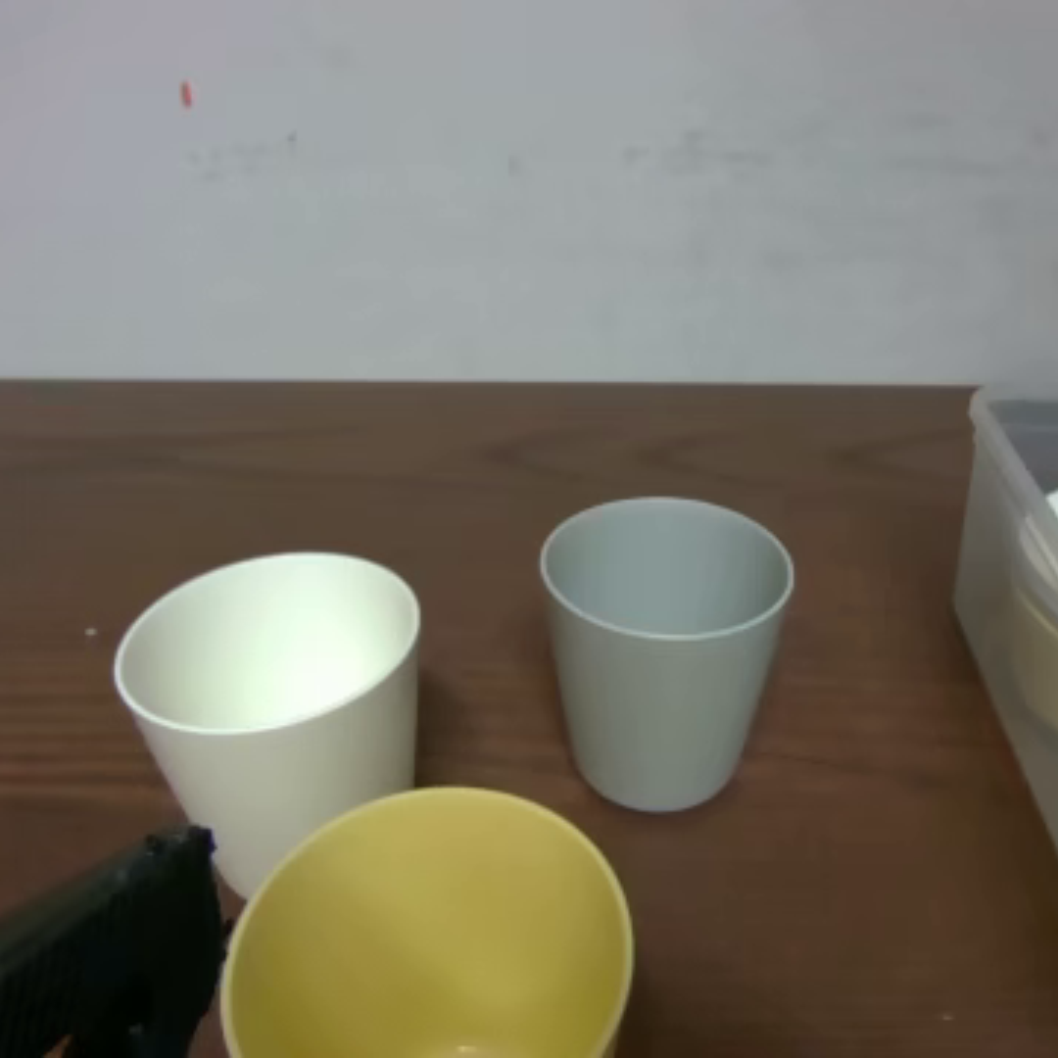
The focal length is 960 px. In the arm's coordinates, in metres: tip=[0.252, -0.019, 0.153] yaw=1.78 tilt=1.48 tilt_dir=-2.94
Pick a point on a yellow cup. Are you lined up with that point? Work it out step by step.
Yellow cup: at (430, 927)
Spot straight below the gripper: below the image
Error right in the image ≈ -0.045 m
Error up in the image ≈ 0.080 m
Image right, in the arm's axes = (cos(yaw), sin(yaw)) = (cos(1.78), sin(1.78)) = (-0.208, 0.978)
Image up, in the arm's axes = (-sin(yaw), cos(yaw)) = (-0.978, -0.208)
Move = error right × image right + error up × image up = -0.045 × (-0.208, 0.978) + 0.080 × (-0.978, -0.208) = (-0.069, -0.061) m
Target = tip + move = (0.252, -0.019) + (-0.069, -0.061) = (0.183, -0.080) m
Distance to move = √((-0.069)² + (-0.061)²) = 0.092 m
Lined up (within 0.02 m)? 0.092 ≥ 0.02, so no
